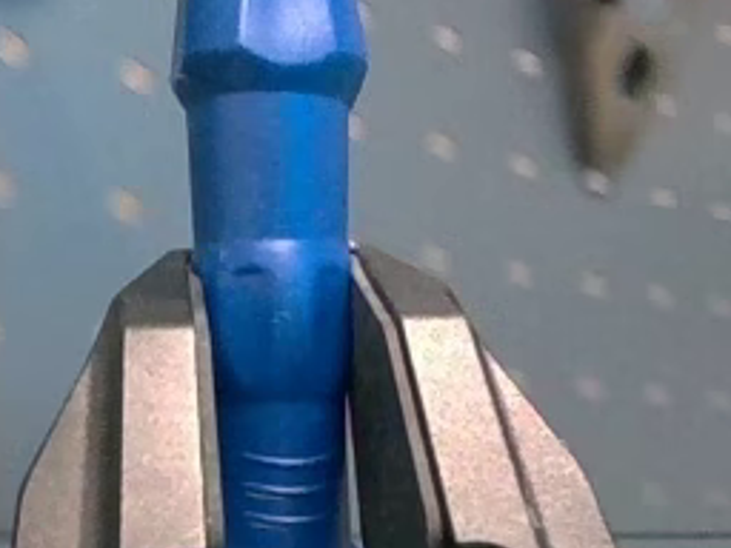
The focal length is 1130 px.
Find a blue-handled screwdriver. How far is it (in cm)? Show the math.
Location: (269, 141)
Opposite edges: (192, 221), (346, 221)
Size in the image = 346 - 192 = 154 px
True size ≈ 1.6 cm
Depth = focal length * true size / size in the image = 1130 * 1.6 / 154 = 11.7 cm
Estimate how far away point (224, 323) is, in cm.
11.5
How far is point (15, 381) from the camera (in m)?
0.183
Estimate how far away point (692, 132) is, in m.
0.280
